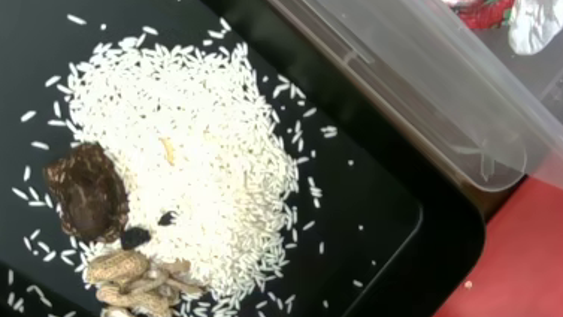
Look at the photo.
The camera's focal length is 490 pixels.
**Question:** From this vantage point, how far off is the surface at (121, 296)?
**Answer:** 22 cm from the camera.

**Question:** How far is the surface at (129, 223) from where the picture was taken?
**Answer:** It's about 22 cm away.

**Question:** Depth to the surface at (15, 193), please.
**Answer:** 21 cm or so.

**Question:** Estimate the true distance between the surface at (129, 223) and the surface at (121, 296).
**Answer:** It comes to 4 cm.

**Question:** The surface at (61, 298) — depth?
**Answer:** 22 cm.

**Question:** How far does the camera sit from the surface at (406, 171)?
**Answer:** I'd estimate 24 cm.

